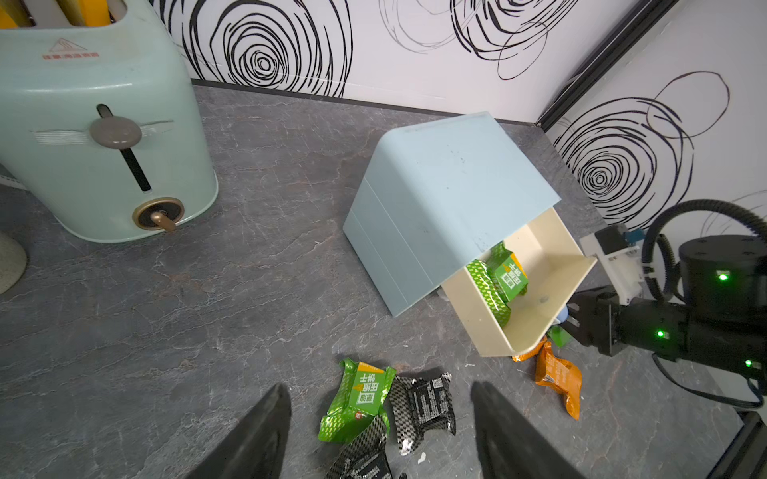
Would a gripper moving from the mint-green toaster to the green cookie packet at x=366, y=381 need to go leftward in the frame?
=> No.
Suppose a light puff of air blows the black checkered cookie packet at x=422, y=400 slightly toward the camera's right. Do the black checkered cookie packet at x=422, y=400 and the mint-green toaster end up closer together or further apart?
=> Further apart.
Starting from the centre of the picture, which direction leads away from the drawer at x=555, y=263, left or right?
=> Left.
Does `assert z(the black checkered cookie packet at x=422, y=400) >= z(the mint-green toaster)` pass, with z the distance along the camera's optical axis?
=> Yes.
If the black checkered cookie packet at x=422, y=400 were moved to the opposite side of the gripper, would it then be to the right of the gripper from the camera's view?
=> No.
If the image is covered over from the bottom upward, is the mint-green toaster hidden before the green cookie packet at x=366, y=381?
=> No.
